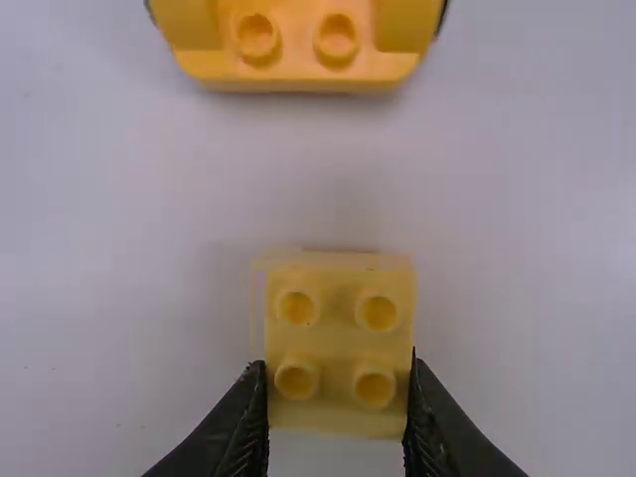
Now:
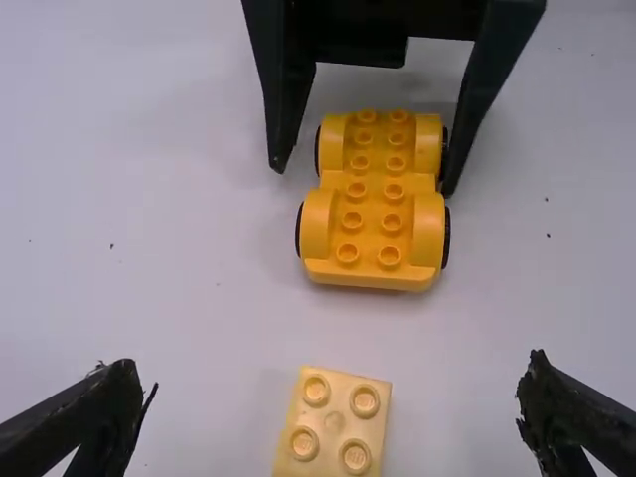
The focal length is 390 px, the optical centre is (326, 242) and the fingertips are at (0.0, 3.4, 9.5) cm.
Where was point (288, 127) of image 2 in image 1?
out of view
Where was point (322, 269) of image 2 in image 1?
[213, 71]
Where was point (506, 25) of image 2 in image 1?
out of view
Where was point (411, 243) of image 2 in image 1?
[377, 7]
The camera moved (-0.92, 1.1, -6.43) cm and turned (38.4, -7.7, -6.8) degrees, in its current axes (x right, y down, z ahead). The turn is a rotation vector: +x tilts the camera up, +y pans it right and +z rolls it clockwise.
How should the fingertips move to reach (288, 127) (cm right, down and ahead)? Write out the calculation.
In image 1: out of view, so can't triangulate
Depth by eye ≈ 17.7 cm
Right of the camera = (x − centre x) × depth / focal length = (288 − 326) × 17.7 / 390 = -1.7 cm
Down from the camera = (y − centre y) × depth / focal length = (127 − 242) × 17.7 / 390 = -5.2 cm
From the fingertips = (right, down, depth) − fingertips = (-1.7, -5.2, 17.7) − (0.0, 3.4, 9.5) = (-1.7, -8.6, 8.2) cm
Is that point where the fingertips would close? no
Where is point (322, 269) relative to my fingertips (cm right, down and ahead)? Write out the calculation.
In image 1: (213, 71)
Lens distortion: small
Without the rotation = (213, 71) rotated by (-38.4, 7.7, 6.8) degrees = (279, 337)
Shift in y = 337 − 269 = 68 px
Pixels from centre = 337 − 242 = 95 px
Depth = (focal length × move down − pixels from centre × move ahead) / shift = (390 × 1.1 − 95 × (-6.43)) / 68 = (429 − (-610.85)) / 68 = 1039.85 / 68 = 15.3 cm
Right of the camera = (x − centre x) × depth / focal length = (322 − 326) × 15.3 / 390 = -0.2 cm
Down from the camera = (y − centre y) × depth / focal length = (269 − 242) × 15.3 / 390 = 1.1 cm
From the fingertips = (right, down, depth) − fingertips = (-0.2, 1.1, 15.3) − (0.0, 3.4, 9.5) = (-0.2, -2.3, 5.8) cm
Is that point where the fingertips would close? no
